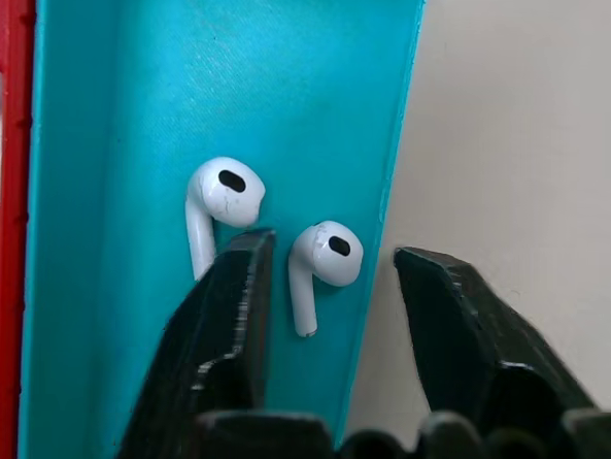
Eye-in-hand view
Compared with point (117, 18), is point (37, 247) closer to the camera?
yes
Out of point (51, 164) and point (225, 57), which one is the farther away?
point (225, 57)
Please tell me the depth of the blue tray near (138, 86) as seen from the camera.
10 cm
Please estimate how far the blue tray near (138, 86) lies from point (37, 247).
5 cm
